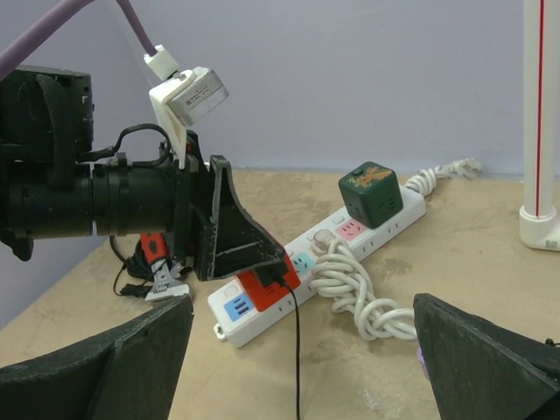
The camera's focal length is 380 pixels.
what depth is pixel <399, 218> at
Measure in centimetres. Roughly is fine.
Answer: It's about 48 centimetres away.
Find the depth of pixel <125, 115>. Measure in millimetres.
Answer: About 822 millimetres from the camera.
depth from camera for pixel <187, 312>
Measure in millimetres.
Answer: Somewhere near 112 millimetres.
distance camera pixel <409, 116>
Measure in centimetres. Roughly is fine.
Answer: Approximately 56 centimetres.
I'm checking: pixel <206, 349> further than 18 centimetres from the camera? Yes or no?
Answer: Yes
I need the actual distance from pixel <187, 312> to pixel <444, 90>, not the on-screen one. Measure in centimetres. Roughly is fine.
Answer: Straight line: 50 centimetres.
